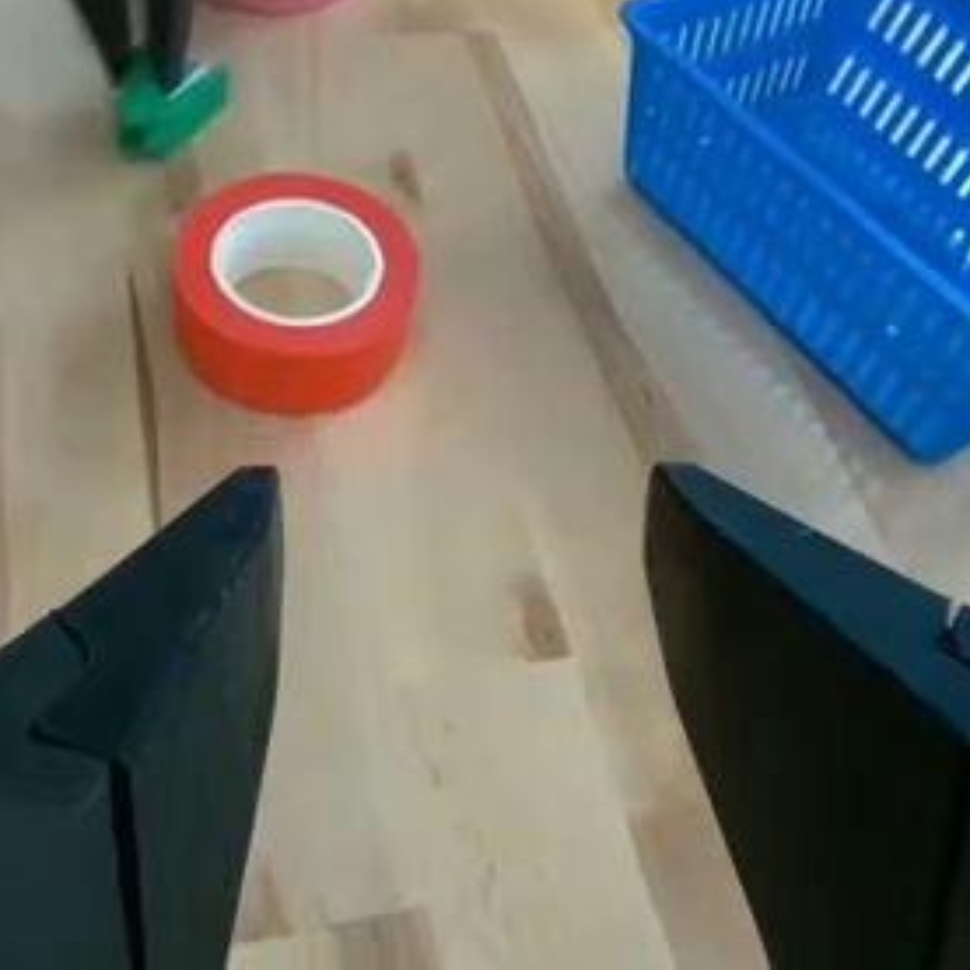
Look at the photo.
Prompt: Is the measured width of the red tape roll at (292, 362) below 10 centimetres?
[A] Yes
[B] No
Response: [A] Yes

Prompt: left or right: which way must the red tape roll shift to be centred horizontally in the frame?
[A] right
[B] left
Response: [A] right

